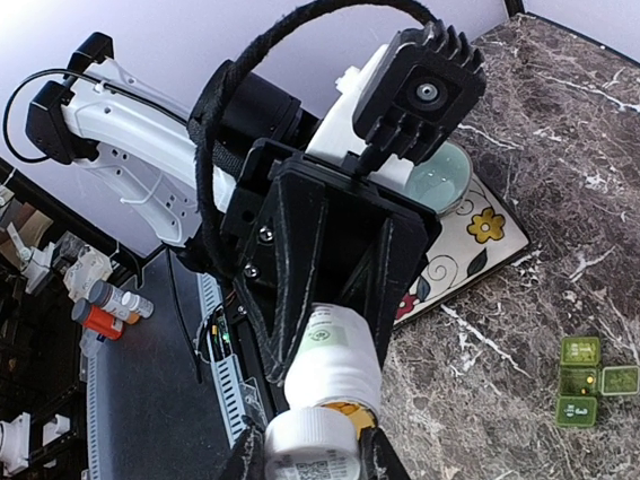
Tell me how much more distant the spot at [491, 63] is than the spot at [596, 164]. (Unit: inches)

7.4

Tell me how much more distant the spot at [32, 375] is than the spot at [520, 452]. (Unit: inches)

89.9

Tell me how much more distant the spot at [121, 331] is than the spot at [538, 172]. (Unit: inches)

10.3

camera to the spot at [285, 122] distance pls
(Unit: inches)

9.1

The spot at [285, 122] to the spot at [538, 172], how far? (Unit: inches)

15.0

